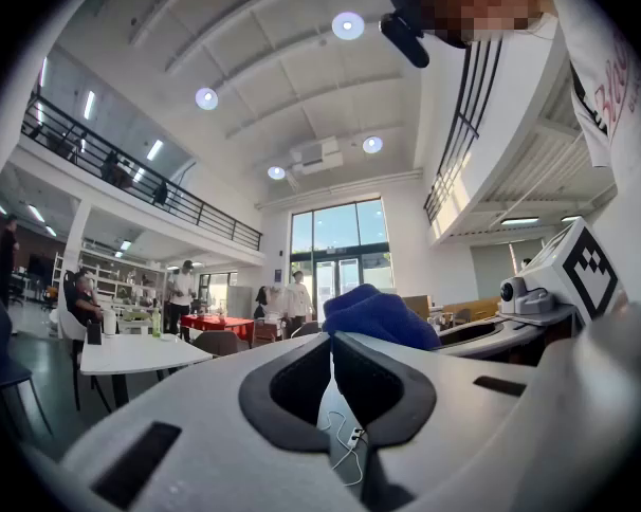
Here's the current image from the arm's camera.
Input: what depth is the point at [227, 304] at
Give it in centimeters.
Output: 549.6 cm
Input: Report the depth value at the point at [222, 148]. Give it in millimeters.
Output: 4260 mm
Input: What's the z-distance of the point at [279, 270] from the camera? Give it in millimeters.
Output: 5529 mm
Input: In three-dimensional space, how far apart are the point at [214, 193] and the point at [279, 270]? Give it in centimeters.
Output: 333.1 cm
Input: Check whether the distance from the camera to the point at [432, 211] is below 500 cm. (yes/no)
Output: yes
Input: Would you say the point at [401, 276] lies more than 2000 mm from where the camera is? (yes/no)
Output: yes
